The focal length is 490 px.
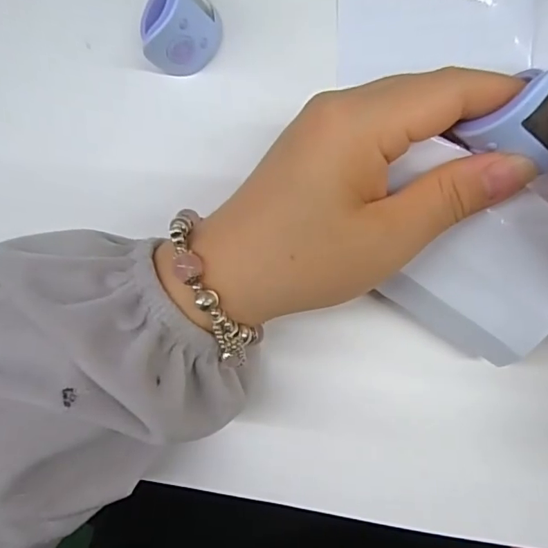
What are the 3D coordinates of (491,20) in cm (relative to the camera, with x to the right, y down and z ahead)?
(9.8, -11.4, 21.8)

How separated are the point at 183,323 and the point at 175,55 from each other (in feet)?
0.42

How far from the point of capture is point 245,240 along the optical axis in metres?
0.17

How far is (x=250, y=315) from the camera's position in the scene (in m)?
0.17

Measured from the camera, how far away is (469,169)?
0.16 m

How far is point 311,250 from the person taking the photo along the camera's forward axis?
0.519 feet

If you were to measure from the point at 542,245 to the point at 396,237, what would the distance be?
0.196 feet

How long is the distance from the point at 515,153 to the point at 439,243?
0.04 meters

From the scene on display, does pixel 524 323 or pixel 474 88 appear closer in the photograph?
pixel 474 88

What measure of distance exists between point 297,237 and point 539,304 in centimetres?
9.6

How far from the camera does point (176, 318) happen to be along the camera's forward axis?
17.0 cm

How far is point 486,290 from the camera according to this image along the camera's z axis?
186 millimetres

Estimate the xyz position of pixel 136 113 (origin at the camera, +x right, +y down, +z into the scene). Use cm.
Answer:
(-8.3, -9.7, 29.7)

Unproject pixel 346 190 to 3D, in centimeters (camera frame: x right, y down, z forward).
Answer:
(2.3, -2.6, 15.4)

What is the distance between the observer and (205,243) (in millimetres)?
175

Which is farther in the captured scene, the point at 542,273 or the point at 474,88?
the point at 542,273

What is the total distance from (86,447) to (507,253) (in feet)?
0.55

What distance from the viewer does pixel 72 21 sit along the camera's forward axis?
27.4cm

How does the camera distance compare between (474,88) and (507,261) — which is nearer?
(474,88)

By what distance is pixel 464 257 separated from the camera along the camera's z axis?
0.608 feet

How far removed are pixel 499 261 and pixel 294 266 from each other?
0.08 m
